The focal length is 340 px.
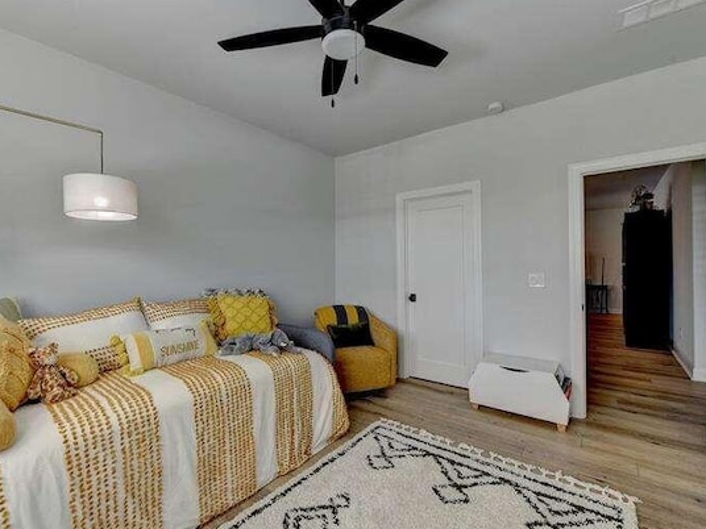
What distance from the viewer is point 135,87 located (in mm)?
2462

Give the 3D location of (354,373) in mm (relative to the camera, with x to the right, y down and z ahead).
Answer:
(4, 1003, 3140)

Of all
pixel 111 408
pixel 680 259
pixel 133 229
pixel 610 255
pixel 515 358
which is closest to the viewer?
pixel 111 408

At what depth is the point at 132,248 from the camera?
95.9 inches

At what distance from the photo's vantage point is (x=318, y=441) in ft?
7.51

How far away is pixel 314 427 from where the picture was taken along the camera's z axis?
2282mm

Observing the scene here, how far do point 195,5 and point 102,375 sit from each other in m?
2.06

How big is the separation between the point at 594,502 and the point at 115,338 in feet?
9.03

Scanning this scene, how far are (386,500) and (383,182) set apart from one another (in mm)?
3065

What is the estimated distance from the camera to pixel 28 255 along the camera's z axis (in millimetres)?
1957

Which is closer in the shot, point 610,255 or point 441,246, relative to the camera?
point 441,246

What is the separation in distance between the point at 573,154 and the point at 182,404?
330 centimetres

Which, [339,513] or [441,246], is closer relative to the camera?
[339,513]

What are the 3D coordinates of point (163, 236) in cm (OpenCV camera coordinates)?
(-151, -22, 262)

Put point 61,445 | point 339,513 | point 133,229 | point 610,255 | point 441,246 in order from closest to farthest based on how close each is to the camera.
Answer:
point 61,445
point 339,513
point 133,229
point 441,246
point 610,255

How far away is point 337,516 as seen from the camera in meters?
1.66

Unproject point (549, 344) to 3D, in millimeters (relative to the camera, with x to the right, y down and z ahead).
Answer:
(1648, 678, 2999)

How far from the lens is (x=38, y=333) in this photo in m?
1.71

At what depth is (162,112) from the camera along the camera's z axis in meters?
2.61

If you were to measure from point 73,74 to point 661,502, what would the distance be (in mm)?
4237

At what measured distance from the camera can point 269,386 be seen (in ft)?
6.59

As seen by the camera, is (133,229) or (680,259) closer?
(133,229)

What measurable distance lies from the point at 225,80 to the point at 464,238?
2.53m
